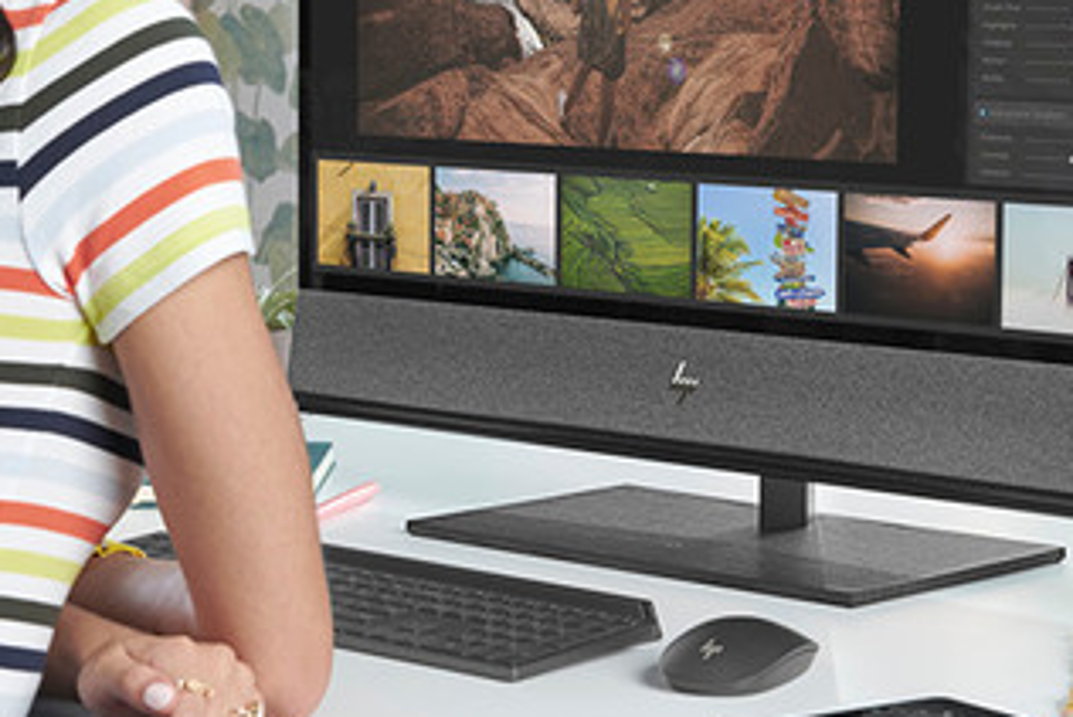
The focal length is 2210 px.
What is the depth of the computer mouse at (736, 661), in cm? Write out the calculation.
Opposite edges: (660, 656), (815, 656)
Actual span ≈ 8.1 cm
Span in pixels = 815 - 660 = 155 px
Depth = focal length · actual span / span in pixels = 2210 · 8.1 / 155 = 115.5 cm
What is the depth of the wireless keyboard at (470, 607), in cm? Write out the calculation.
Opposite edges: (326, 580), (661, 637)
Actual span ≈ 19.0 cm
Span in pixels = √((661 - 326)² + (637 - 580)²) = 340 px
Depth = focal length · actual span / span in pixels = 2210 · 19.0 / 340 = 123.5 cm
